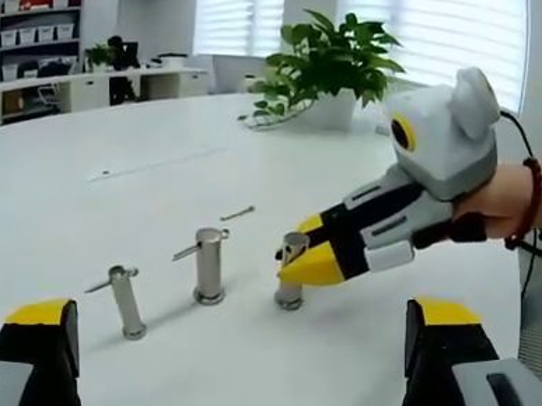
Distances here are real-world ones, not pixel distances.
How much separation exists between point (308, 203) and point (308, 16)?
2.908 meters

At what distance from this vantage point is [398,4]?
1964 millimetres

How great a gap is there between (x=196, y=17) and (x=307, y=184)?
458.1cm

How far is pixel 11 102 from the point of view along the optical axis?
2994mm

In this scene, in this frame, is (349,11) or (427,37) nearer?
(427,37)

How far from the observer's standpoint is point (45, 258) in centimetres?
23.5

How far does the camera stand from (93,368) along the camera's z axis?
0.510 ft

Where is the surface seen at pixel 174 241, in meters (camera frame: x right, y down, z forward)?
(-0.102, 0.043, 0.304)

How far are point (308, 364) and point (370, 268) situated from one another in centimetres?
8.3

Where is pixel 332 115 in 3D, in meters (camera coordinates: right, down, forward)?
(0.189, -0.258, 0.849)

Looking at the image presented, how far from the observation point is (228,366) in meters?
0.186

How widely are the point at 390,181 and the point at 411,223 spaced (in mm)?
56

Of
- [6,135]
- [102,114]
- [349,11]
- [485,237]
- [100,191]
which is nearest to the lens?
[485,237]

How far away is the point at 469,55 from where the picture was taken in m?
1.734

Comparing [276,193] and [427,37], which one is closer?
[276,193]

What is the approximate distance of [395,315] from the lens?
24.3 centimetres

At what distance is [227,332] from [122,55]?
12.585 feet

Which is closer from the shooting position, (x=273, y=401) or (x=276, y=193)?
(x=273, y=401)

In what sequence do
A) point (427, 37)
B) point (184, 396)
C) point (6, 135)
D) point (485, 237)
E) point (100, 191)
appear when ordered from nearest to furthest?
1. point (184, 396)
2. point (485, 237)
3. point (100, 191)
4. point (6, 135)
5. point (427, 37)

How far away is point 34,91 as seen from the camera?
10.159ft

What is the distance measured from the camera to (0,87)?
1.788m

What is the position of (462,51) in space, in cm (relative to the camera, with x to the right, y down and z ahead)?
(157.7, -112.9, 176.1)

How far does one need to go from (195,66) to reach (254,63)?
235.3cm
